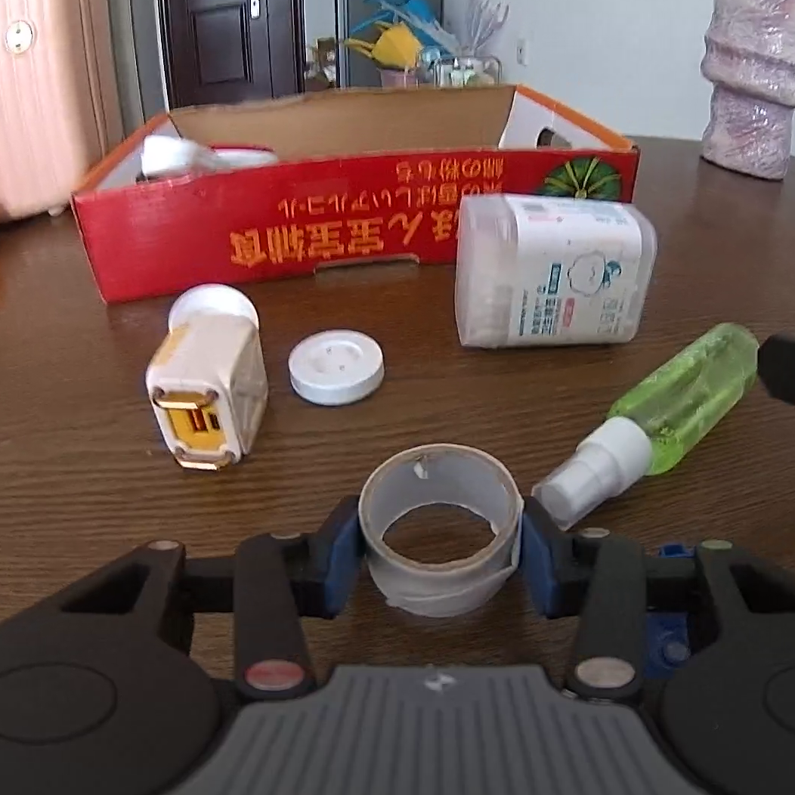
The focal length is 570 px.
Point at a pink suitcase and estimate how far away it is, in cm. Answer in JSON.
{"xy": [6, 84], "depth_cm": 32.5}
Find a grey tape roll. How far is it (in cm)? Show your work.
Position in the image: (430, 473)
Edges: (440, 444), (440, 617)
Size in the image = 617 - 444 = 173 px
True size ~ 4.7 cm
Distance from the camera = focal length * true size / size in the image = 570 * 4.7 / 173 = 15.5 cm
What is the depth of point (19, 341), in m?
0.26
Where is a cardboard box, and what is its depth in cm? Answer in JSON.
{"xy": [375, 169], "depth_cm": 27.7}
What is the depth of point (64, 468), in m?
0.19
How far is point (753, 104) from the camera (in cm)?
48.9
